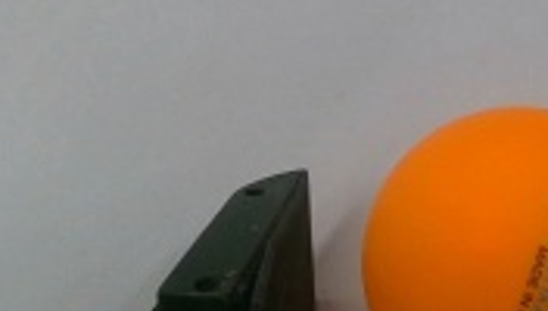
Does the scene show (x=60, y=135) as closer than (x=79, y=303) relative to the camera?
No

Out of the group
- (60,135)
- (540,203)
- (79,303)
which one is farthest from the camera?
(60,135)

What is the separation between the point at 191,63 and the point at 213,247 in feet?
0.237

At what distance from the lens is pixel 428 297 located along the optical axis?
0.072 m

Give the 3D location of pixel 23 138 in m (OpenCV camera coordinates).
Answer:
(-0.045, -0.003, 0.138)

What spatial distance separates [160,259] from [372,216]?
46 millimetres

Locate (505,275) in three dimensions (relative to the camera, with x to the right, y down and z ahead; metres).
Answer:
(0.024, 0.012, 0.066)

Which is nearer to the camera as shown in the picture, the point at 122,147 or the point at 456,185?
the point at 456,185

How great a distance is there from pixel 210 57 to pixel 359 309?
0.201 feet

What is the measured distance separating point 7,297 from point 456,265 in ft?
0.262

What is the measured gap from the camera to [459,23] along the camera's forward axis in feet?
0.443

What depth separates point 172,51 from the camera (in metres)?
0.144

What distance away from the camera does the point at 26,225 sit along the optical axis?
12.7 centimetres

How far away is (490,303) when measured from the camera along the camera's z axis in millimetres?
67

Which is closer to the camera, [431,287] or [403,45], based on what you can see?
[431,287]

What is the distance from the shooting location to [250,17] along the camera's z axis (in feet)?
0.477

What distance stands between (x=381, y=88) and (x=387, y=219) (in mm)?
53

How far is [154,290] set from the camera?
0.114m

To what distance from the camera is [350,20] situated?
0.140 meters

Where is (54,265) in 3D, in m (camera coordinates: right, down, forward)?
(-0.035, 0.019, 0.121)

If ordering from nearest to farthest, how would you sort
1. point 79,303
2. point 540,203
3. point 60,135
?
point 540,203
point 79,303
point 60,135

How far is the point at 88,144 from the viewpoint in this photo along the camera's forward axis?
13.4 centimetres
